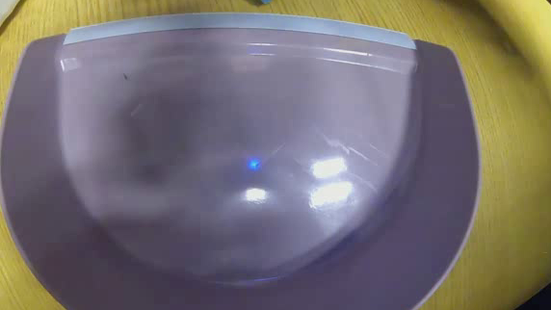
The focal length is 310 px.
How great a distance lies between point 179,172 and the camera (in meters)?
0.145

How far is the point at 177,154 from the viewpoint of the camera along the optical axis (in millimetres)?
146

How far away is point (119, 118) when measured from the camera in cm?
14.1

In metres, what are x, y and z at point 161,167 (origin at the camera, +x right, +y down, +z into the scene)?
(-0.056, 0.005, 0.144)

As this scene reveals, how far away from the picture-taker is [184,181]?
0.145m

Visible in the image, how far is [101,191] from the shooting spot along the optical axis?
0.133 m

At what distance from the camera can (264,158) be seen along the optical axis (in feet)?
0.499

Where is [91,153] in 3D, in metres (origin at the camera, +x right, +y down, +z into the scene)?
(-0.093, -0.005, 0.135)

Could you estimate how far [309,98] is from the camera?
0.156 m

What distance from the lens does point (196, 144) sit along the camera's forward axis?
0.148 meters

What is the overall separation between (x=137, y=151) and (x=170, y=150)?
0.057 ft

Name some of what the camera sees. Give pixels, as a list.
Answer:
- lilac dustpan (239, 175)
